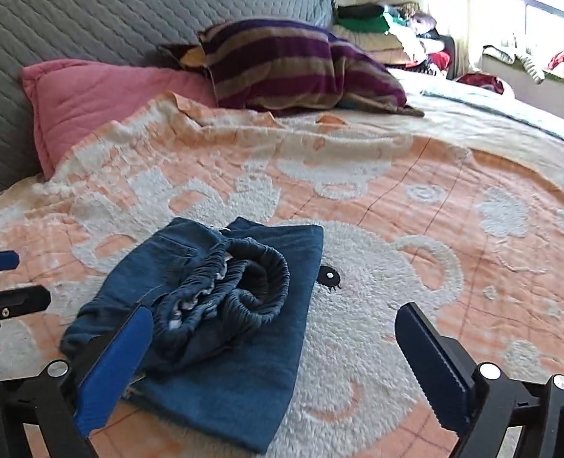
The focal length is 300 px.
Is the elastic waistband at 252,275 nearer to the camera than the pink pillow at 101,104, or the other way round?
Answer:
elastic waistband
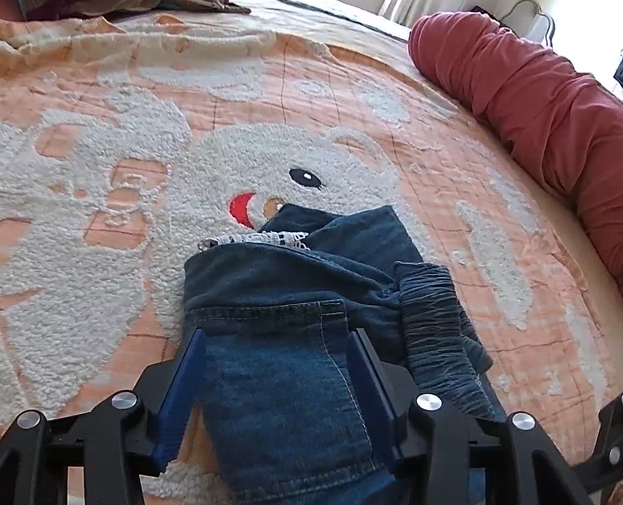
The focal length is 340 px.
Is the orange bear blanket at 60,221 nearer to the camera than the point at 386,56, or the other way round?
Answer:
orange bear blanket at 60,221
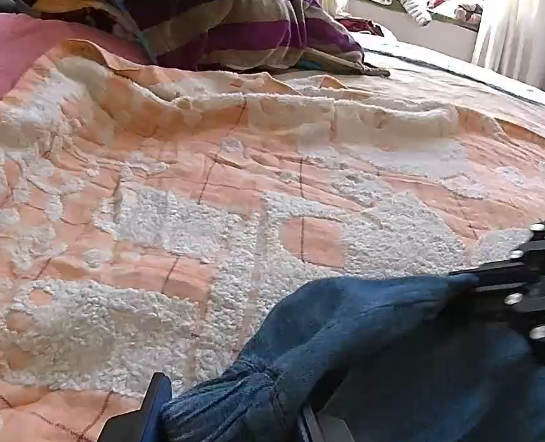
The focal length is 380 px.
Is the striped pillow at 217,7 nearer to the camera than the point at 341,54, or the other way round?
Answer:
striped pillow at 217,7
